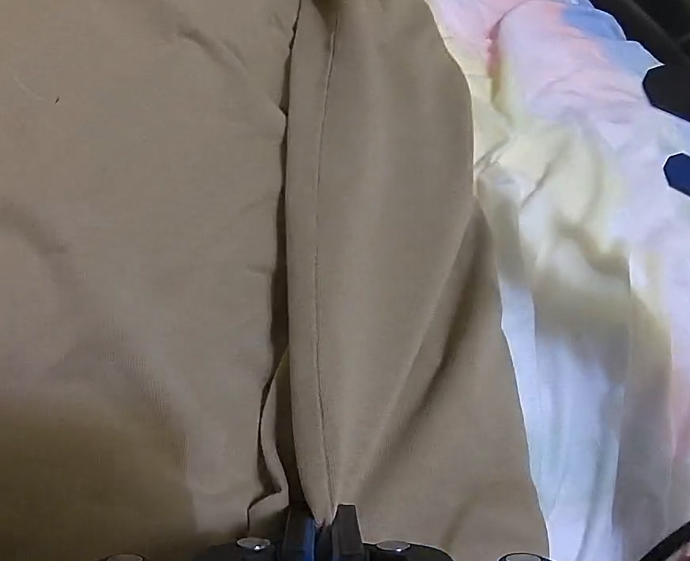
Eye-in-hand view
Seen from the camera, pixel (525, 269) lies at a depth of 28.0 cm.
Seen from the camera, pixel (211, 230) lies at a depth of 18.2 cm.
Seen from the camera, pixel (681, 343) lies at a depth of 36.2 cm.
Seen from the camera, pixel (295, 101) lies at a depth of 22.8 cm.
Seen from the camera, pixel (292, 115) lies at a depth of 22.4 cm.
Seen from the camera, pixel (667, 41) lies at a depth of 117.7 cm.
